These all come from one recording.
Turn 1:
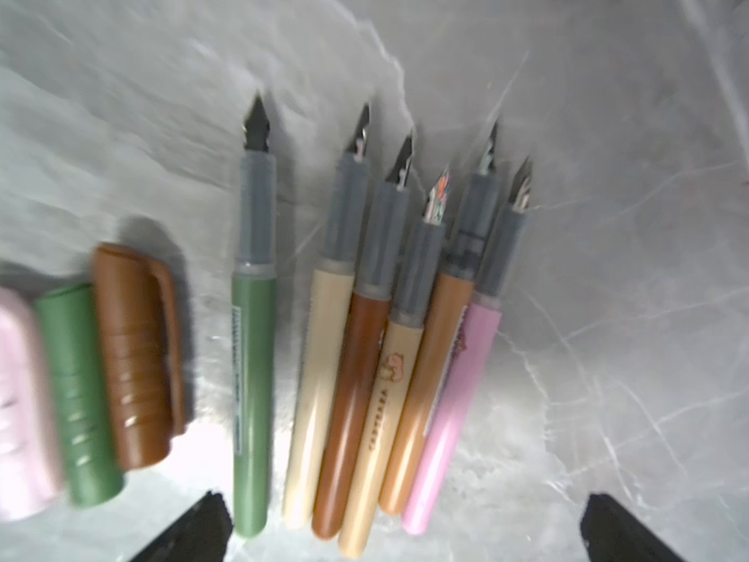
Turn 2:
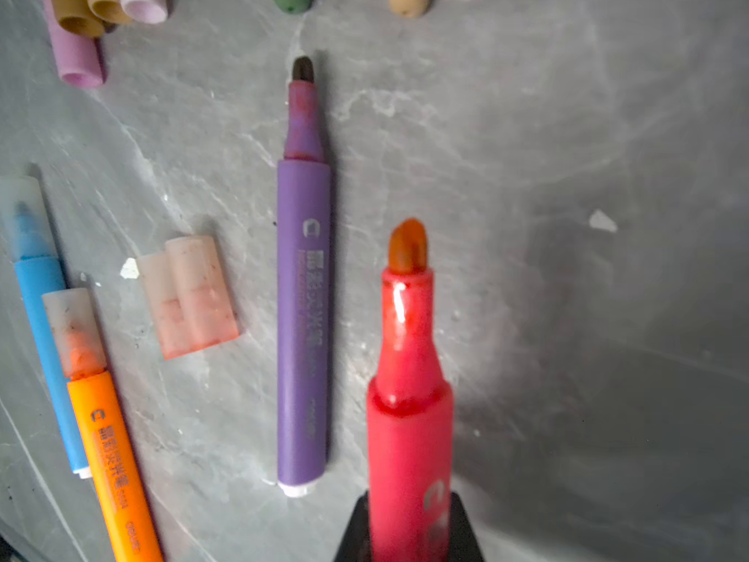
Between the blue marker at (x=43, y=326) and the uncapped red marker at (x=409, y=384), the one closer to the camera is the uncapped red marker.
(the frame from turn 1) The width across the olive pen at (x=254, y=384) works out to 0.5 in.
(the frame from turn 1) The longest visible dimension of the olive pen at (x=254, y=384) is 4.9 in.
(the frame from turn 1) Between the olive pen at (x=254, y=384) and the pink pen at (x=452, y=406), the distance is 2.4 in.
